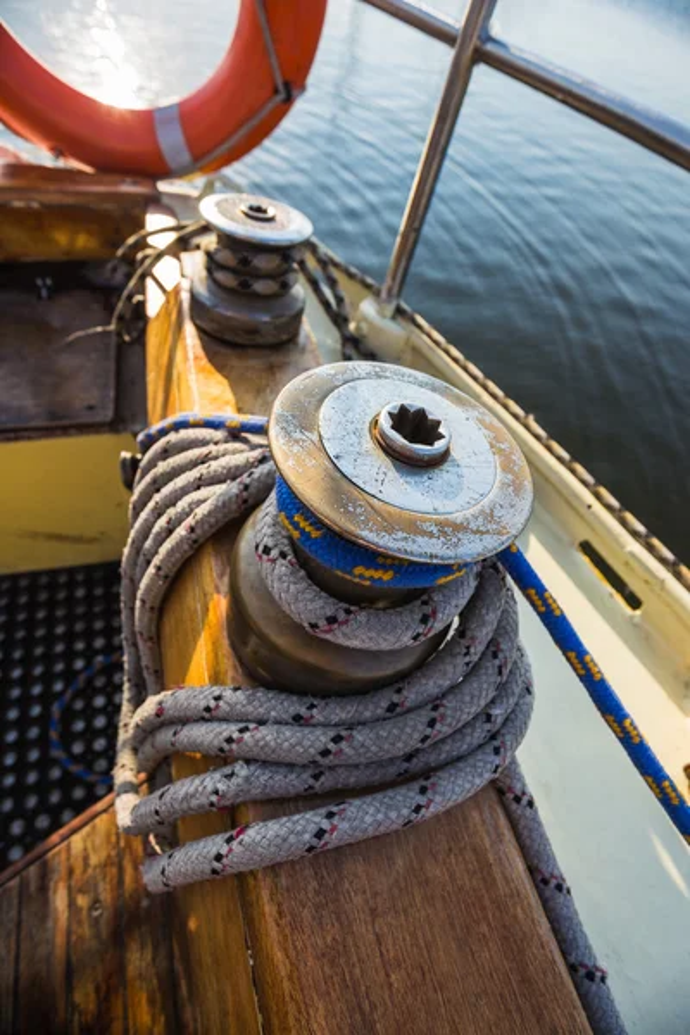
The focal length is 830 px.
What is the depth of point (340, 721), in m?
0.402
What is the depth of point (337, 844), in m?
0.380
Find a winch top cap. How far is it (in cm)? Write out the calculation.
Pixel: (401, 463)
Edges: (276, 404), (525, 521)
Span in the image = √((525 - 276)² + (521 - 404)²) = 275 px
Real span ≈ 11.8 cm
Distance = focal length × real span / span in the image = 830 × 11.8 / 275 = 35.6 cm
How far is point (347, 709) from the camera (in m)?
0.404
